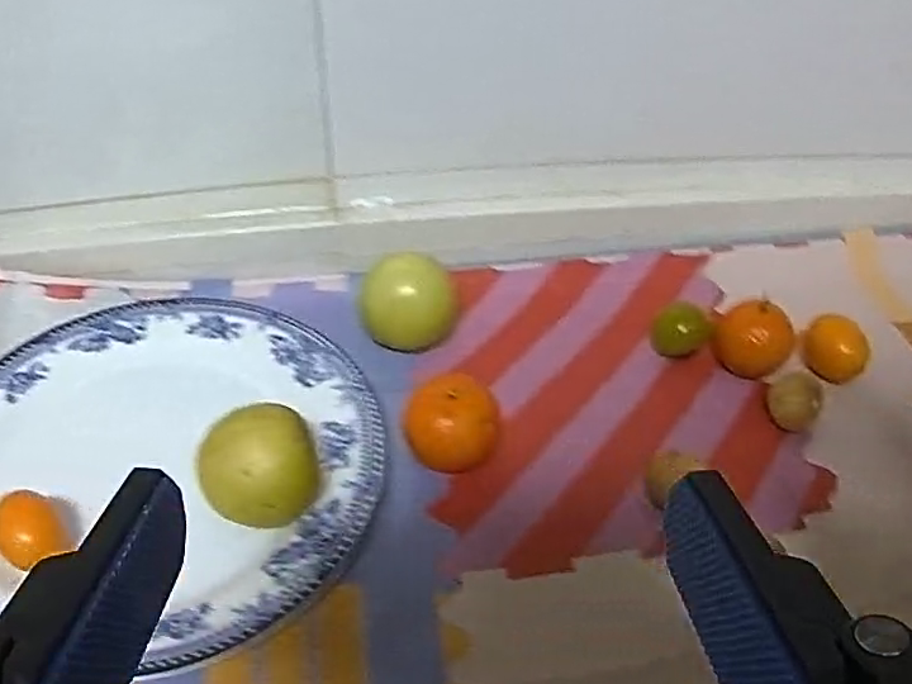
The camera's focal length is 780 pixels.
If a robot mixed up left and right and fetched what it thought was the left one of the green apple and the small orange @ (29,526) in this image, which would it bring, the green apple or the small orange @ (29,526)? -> the green apple
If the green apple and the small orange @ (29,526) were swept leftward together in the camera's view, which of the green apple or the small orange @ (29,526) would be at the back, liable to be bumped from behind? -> the green apple
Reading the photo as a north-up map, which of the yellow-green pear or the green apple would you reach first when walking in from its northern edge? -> the green apple
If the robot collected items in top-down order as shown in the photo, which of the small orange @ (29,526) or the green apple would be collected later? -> the small orange
